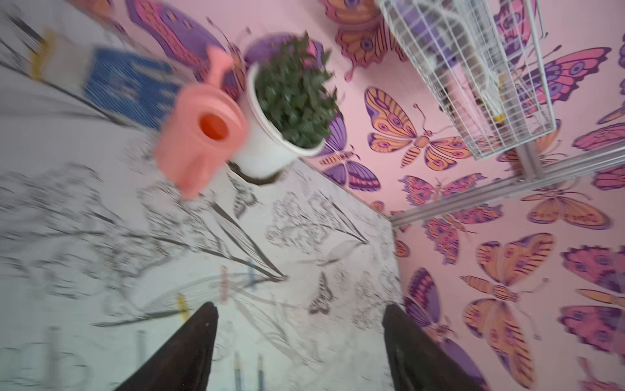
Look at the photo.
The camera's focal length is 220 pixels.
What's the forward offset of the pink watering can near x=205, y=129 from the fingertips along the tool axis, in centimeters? 22.4 centimeters
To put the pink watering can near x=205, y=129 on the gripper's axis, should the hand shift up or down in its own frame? Up
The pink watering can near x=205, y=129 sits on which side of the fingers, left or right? Left
